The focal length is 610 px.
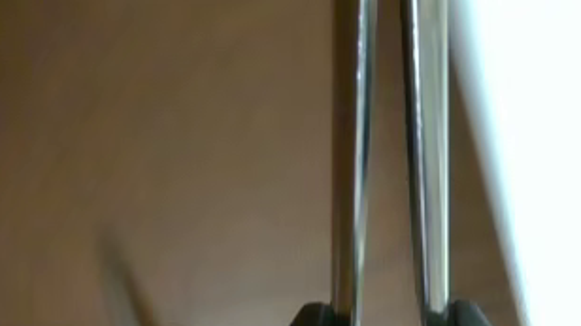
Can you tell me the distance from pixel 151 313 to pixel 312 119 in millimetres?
118

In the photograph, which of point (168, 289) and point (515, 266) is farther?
point (168, 289)

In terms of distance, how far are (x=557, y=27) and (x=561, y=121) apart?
37mm

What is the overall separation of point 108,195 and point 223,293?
2.59 inches

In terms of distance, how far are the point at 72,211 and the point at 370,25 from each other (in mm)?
155

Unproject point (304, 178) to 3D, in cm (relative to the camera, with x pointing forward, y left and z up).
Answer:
(26.1, -0.7, -0.6)

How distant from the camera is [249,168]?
0.27m

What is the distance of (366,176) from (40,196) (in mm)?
144

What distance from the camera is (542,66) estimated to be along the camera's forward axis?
8.86 inches

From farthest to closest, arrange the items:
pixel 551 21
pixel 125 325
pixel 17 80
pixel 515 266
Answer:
1. pixel 125 325
2. pixel 17 80
3. pixel 515 266
4. pixel 551 21

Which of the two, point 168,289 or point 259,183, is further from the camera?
point 168,289

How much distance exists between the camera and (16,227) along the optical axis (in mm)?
299

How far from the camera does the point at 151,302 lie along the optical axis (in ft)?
0.96

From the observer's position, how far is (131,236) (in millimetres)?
287

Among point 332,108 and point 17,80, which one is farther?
point 17,80

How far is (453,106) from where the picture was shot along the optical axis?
23.8cm

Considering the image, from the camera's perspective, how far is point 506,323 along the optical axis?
0.26 m

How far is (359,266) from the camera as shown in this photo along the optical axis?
26.7 centimetres

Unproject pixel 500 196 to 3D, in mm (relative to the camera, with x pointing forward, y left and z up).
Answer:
(243, -86, -14)

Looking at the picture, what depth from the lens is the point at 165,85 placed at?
26.4 centimetres

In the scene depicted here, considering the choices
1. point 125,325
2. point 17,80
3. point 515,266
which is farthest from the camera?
point 125,325

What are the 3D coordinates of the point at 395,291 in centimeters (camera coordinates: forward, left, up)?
(26.7, -4.6, -5.5)

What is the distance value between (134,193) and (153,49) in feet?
0.21
